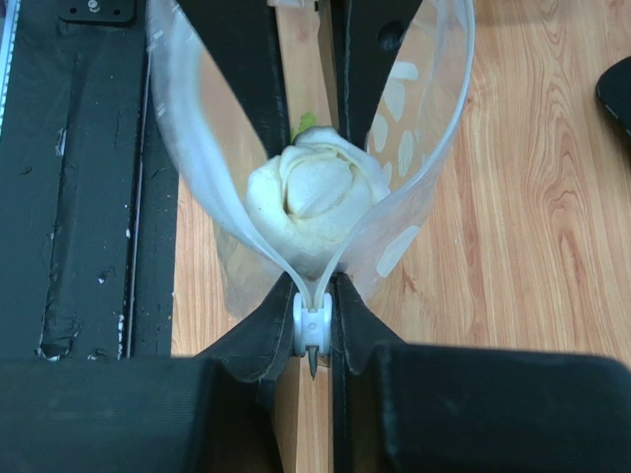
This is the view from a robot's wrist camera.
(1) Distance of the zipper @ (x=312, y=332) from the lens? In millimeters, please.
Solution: 104 millimeters
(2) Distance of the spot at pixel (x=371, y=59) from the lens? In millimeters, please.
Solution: 110 millimeters
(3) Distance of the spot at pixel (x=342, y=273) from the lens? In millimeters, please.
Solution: 138 millimeters
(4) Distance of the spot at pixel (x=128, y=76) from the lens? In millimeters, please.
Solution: 395 millimeters
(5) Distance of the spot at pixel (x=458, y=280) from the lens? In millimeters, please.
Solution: 381 millimeters
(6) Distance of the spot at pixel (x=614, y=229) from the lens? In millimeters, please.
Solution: 405 millimeters
